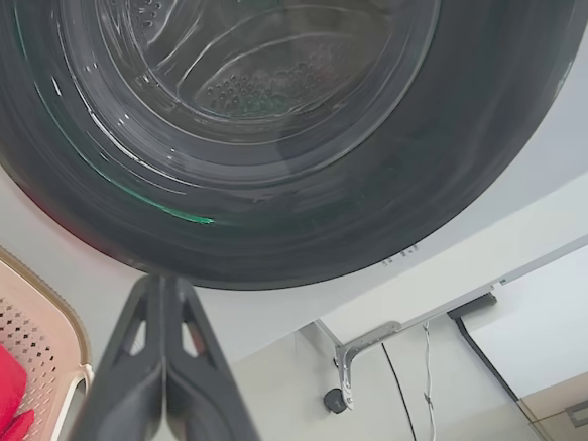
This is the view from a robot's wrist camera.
The vector from the spot at x=567, y=11 to the door @ x=261, y=59 has a length of 18.7 centimeters.
The range from the camera to the spot at x=562, y=16 is 33.2 centimeters.
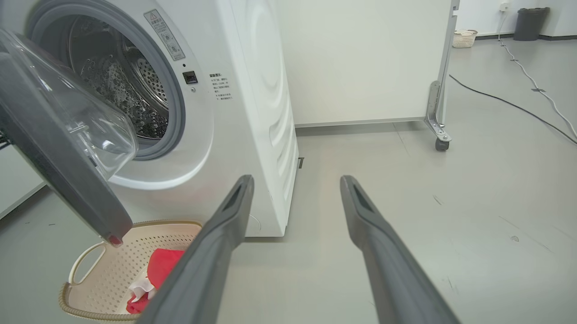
The vector from the spot at x=149, y=43 to the clothes @ x=162, y=266 has a length of 40.8 centimeters.
The range from the camera to the clothes @ x=162, y=266 is 45.1 centimeters.
